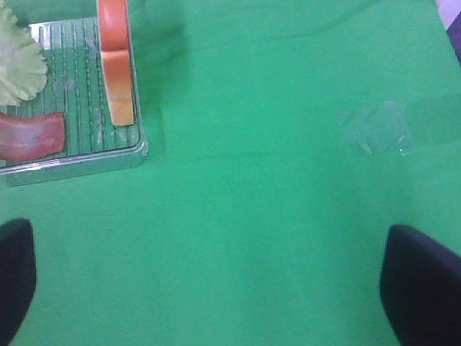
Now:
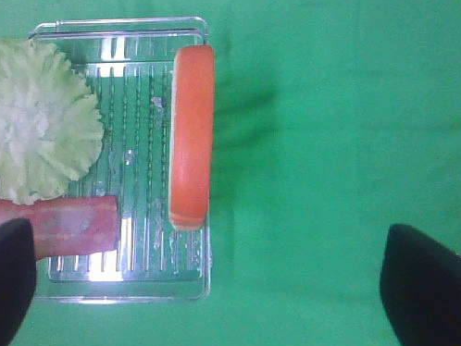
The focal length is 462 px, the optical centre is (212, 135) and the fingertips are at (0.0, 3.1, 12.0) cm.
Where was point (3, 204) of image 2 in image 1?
out of view
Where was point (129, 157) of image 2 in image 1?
[70, 84]
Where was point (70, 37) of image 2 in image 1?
out of view
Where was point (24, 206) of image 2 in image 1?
out of view
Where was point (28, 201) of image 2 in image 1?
out of view
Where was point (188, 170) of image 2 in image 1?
[111, 14]
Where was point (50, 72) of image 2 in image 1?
[1, 20]
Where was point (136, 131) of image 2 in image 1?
[75, 66]
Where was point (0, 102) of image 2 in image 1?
out of view
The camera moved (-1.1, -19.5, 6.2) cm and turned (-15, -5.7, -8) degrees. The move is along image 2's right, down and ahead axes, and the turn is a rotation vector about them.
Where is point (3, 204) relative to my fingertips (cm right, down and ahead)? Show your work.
Match in image 1: out of view, so can't triangulate
Depth: about 29.9 cm
Right of the camera = (x - centre x) * depth / focal length = (3 - 212) * 29.9 / 462 = -13.5 cm
Down from the camera = (y - centre y) * depth / focal length = (204 - 135) * 29.9 / 462 = 4.5 cm
Offset = (right, down, depth) - fingertips = (-13.5, 4.5, 29.9) - (0.0, 3.1, 12.0) = (-13.5, 1.4, 17.9) cm
Between the fingers? no
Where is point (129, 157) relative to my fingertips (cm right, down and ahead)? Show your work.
Match in image 1: (70, 84)
Lens distortion: small
Without the rotation = (70, 84) rotated by (15, 5.7, 8) degrees = (128, -59)
Disparity in y = -59 - 157 = -216 px
Pixels from centre = -59 - 135 = -194 px
Depth = (focal length * move down - pixels from centre * move ahead) / disparity = (462 * (-19.5) - (-194) * 6.2) / (-216) = (-9009 - (-1202.8)) / (-216) = -7806.2 / (-216) = 36.1 cm
Right of the camera = (x - centre x) * depth / focal length = (129 - 212) * 36.1 / 462 = -6.5 cm
Down from the camera = (y - centre y) * depth / focal length = (157 - 135) * 36.1 / 462 = 1.7 cm
Offset = (right, down, depth) - fingertips = (-6.5, 1.7, 36.1) - (0.0, 3.1, 12.0) = (-6.5, -1.4, 24.1) cm
Between the fingers? no
